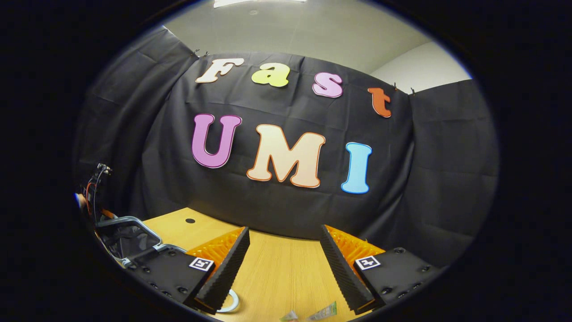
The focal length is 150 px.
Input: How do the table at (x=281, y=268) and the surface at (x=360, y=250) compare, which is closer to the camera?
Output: I'd say the surface at (x=360, y=250).
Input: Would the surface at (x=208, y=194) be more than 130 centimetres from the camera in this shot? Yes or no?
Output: No
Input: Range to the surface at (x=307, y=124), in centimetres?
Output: The surface at (x=307, y=124) sits about 73.7 centimetres away.
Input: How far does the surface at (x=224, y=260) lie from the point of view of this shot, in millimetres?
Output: Roughly 78 millimetres.
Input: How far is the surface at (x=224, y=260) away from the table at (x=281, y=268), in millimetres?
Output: About 529 millimetres, straight-line.
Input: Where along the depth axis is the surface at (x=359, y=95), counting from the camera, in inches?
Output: Roughly 30.6 inches.
